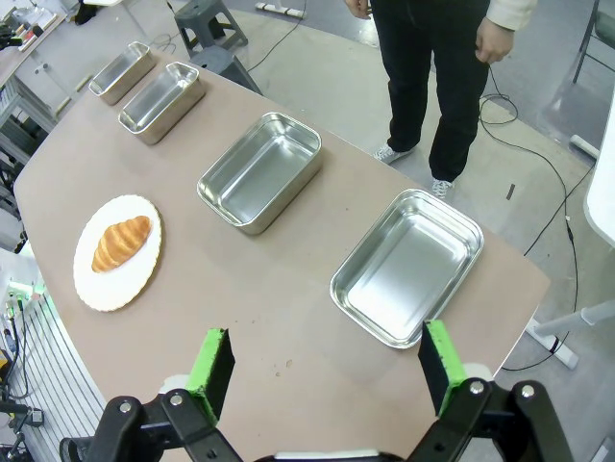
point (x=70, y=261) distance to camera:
0.6 m
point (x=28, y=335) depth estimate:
0.7 m
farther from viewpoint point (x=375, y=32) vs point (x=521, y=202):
Point (x=375, y=32)
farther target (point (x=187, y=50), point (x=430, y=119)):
Point (x=187, y=50)
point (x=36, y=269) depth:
0.8 m
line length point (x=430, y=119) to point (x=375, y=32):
0.8 m
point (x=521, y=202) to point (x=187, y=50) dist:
2.3 m
